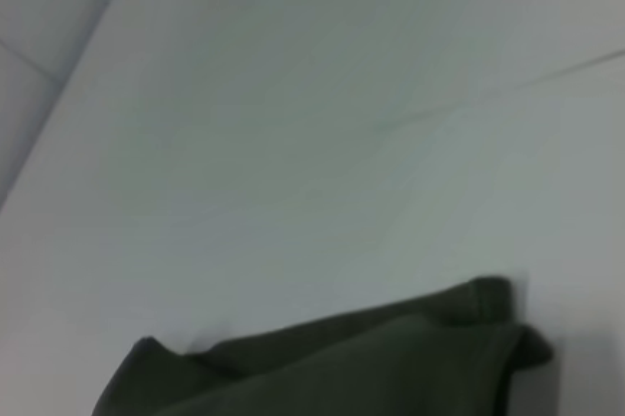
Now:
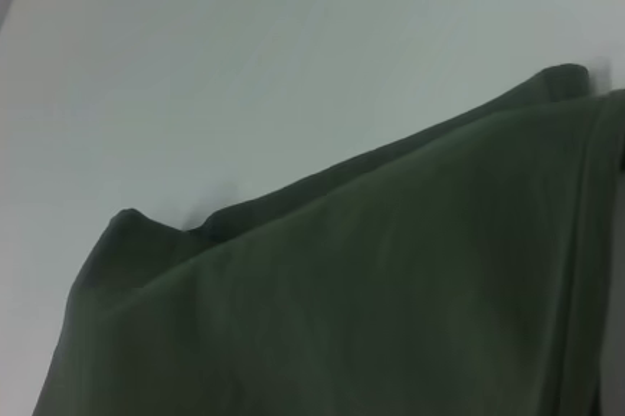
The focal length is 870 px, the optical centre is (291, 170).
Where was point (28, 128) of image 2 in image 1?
[60, 233]
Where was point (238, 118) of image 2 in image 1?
[241, 263]
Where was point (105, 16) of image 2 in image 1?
[137, 141]
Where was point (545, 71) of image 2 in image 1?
[474, 275]
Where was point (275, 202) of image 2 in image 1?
[265, 345]
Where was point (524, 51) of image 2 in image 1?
[463, 254]
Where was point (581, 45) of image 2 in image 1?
[502, 259]
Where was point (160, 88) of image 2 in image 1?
[179, 220]
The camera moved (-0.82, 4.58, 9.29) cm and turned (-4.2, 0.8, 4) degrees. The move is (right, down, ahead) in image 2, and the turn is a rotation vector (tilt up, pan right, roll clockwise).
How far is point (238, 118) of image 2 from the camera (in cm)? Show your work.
Same point in image 1: (241, 263)
Lens distortion: small
With the camera's turn undone = (241, 263) rotated by (4.2, -0.8, -4) degrees = (233, 203)
Shift in y = 203 - 118 = 85 px
Pixels from centre = 203 - 170 = 33 px
Depth = (focal length * move down - pixels from centre * move ahead) / shift = (870 * 4.58 - 33 * 9.29) / 85 = (3984.6 - 306.57) / 85 = 3678.03 / 85 = 43.3 cm
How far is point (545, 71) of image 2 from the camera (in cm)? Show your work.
Same point in image 1: (474, 275)
Lens distortion: small
With the camera's turn undone = (474, 275) rotated by (4.2, -0.8, -4) degrees = (465, 198)
Shift in y = 198 - 71 = 127 px
Pixels from centre = 198 - 170 = 28 px
Depth = (focal length * move down - pixels from centre * move ahead) / shift = (870 * 4.58 - 28 * 9.29) / 127 = (3984.6 - 260.12) / 127 = 3724.48 / 127 = 29.3 cm
